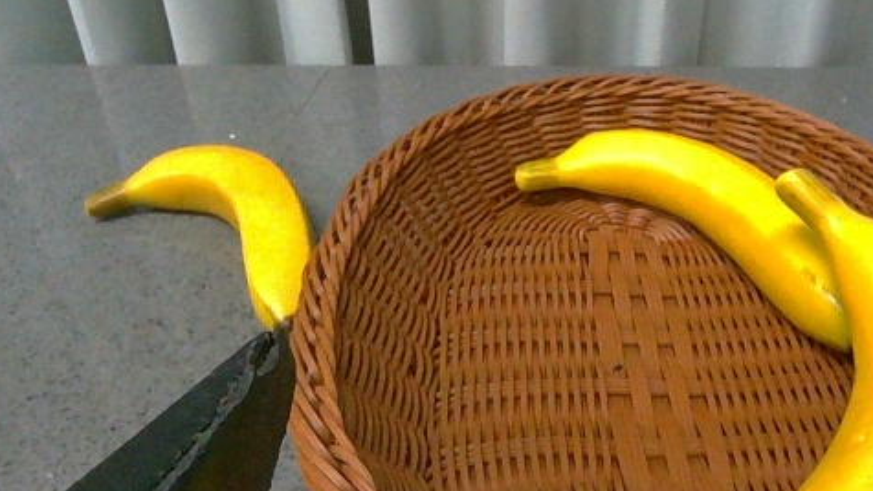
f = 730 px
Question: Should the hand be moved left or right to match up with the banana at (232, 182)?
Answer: left

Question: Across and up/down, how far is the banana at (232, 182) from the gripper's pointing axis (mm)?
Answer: 156 millimetres to the left; 126 millimetres down

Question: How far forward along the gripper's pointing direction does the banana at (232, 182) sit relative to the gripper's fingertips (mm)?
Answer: around 261 millimetres

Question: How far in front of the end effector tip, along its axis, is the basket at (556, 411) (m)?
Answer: around 0.121 metres

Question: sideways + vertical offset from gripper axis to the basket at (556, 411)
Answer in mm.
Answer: 10 millimetres to the right; 146 millimetres down

